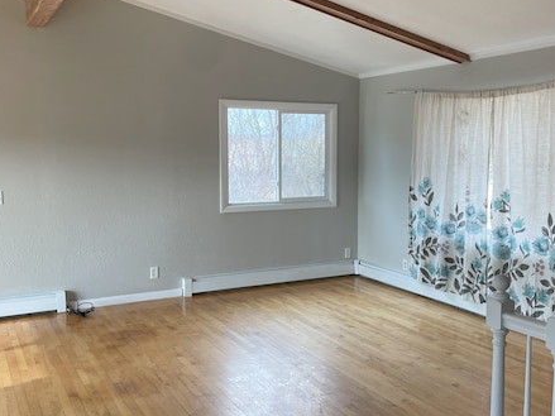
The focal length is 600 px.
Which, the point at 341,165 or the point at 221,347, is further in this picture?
the point at 341,165

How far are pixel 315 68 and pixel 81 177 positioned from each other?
2.75m

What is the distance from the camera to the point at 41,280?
5473 millimetres

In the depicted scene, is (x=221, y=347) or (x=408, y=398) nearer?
(x=408, y=398)

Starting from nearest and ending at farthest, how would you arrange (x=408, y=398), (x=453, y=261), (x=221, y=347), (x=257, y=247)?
(x=408, y=398)
(x=221, y=347)
(x=453, y=261)
(x=257, y=247)

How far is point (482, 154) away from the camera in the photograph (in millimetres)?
5099

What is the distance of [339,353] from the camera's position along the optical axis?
4.40 metres

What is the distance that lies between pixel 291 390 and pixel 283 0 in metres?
3.09

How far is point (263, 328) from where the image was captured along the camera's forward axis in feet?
16.5

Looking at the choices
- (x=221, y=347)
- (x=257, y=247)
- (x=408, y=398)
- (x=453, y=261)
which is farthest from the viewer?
(x=257, y=247)

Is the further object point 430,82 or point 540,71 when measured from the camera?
point 430,82

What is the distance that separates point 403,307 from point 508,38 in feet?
8.38

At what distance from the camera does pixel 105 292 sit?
5.76m

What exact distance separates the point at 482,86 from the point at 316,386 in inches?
118

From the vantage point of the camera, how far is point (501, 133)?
4.90 m

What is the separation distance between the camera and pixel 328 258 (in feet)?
22.6

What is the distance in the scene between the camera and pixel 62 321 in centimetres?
526

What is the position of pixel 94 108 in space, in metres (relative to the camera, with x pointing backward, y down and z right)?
(-5.57, -0.92, -1.68)

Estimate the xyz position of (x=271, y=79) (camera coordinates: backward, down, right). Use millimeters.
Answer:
(-6355, -1363, -64)

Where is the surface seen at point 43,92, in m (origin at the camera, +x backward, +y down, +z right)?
(-5.37, -1.01, -2.06)

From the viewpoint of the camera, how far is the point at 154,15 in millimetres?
5758

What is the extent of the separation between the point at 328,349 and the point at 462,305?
1701mm

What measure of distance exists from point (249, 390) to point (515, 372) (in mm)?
1785
